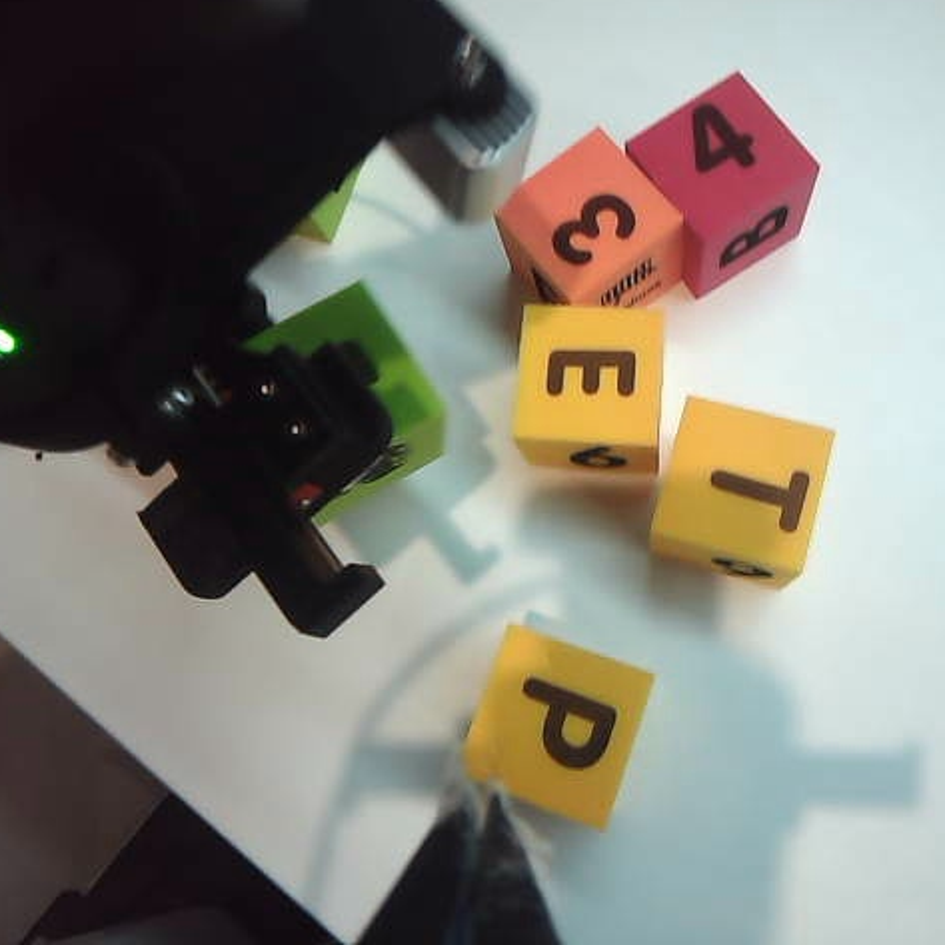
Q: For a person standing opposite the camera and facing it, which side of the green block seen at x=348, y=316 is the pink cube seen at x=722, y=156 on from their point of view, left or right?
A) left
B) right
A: A
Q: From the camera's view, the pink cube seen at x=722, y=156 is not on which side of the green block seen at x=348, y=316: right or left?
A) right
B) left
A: B
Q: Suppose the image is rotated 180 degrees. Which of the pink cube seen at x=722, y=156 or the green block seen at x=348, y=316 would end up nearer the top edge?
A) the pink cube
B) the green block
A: B
